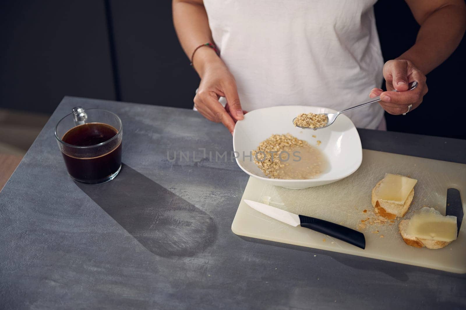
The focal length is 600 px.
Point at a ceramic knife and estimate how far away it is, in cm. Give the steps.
Pixel: (311, 223)
Edges: (244, 201), (365, 241)
Size in the image = √((365 - 244)² + (241 - 201)²) = 127 px
Actual size ≈ 16.6 cm
Distance = focal length · actual size / size in the image = 600 · 16.6 / 127 = 78.4 cm
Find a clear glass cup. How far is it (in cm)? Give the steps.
Pixel: (90, 145)
Edges: (81, 107), (100, 183)
Size in the image = √((100 - 81)² + (183 - 107)²) = 78 px
Actual size ≈ 10.9 cm
Distance = focal length · actual size / size in the image = 600 · 10.9 / 78 = 83.8 cm
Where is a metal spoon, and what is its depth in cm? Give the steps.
Pixel: (361, 104)
Edges: (296, 126), (416, 83)
Size in the image = √((416 - 296)² + (126 - 83)²) = 127 px
Actual size ≈ 18.3 cm
Distance = focal length · actual size / size in the image = 600 · 18.3 / 127 = 86.5 cm
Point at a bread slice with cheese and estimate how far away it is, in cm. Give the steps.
Pixel: (419, 240)
Edges: (398, 227), (445, 246)
Size in the image = √((445 - 398)² + (246 - 227)²) = 51 px
Actual size ≈ 6.5 cm
Distance = focal length · actual size / size in the image = 600 · 6.5 / 51 = 76.5 cm
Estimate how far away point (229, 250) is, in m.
0.78
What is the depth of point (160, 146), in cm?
93.2
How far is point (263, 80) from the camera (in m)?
1.03
